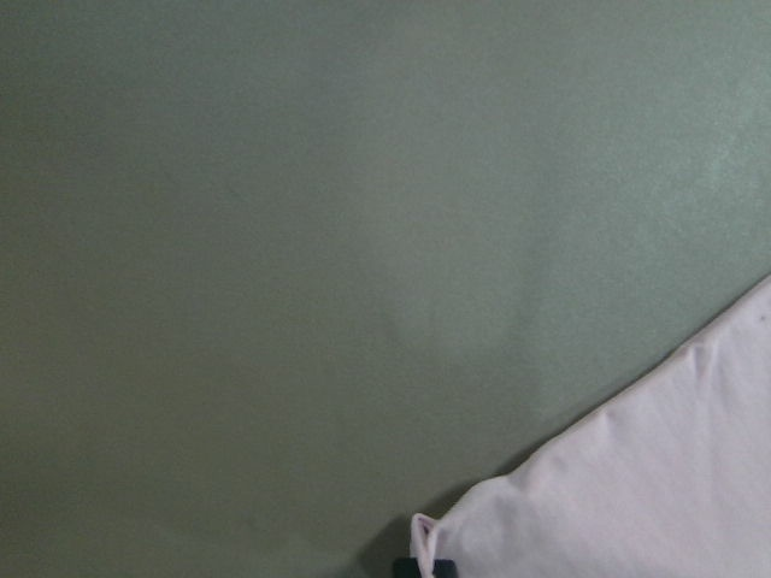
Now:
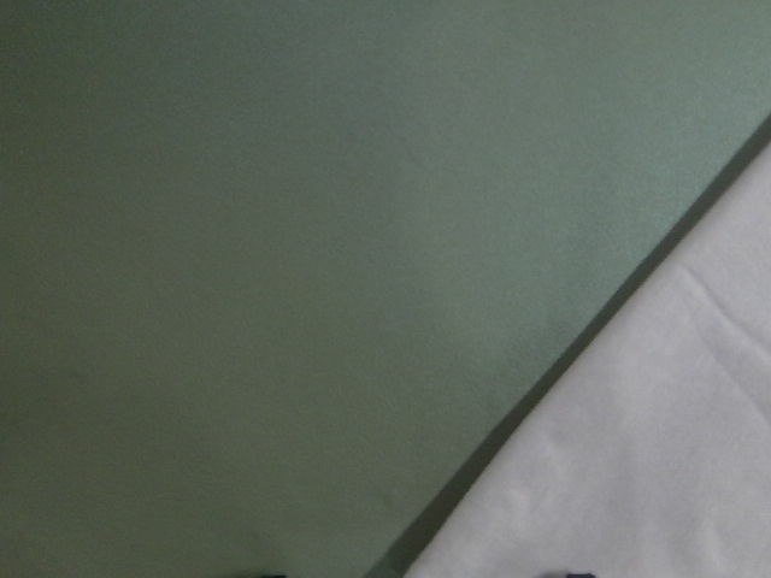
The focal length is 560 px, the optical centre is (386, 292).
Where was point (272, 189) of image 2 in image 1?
[111, 244]
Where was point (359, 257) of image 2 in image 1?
[201, 296]
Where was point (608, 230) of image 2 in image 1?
[436, 237]
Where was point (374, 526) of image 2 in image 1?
[245, 547]
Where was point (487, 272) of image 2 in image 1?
[325, 293]
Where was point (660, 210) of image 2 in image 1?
[484, 211]
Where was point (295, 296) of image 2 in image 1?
[144, 342]
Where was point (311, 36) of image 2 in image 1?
[130, 95]
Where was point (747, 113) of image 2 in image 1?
[557, 108]
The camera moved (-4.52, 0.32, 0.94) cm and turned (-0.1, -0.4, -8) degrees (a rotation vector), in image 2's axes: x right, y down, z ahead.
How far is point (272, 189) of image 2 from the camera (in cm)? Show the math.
In image 1: (111, 244)
Lens distortion: small
With the camera's turn undone = (111, 244) rotated by (0.1, 0.4, 8) degrees = (125, 206)
Parallax in x = 125 - 272 = -147 px
Pixels from centre = 125 - 386 = -261 px
Depth = (focal length * move right - pixels from centre * move ahead) / parallax = (560 * (-4.52) - (-261) * 0.94) / (-147) = (-2531.2 - (-245.34)) / (-147) = -2285.86 / (-147) = 15.6 cm
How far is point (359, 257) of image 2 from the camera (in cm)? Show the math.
In image 1: (201, 296)
Lens distortion: small
With the camera's turn undone = (201, 296) rotated by (0.1, 0.4, 8) degrees = (207, 270)
Parallax in x = 207 - 359 = -152 px
Pixels from centre = 207 - 386 = -179 px
Depth = (focal length * move right - pixels from centre * move ahead) / parallax = (560 * (-4.52) - (-179) * 0.94) / (-152) = (-2531.2 - (-168.26)) / (-152) = -2362.94 / (-152) = 15.5 cm
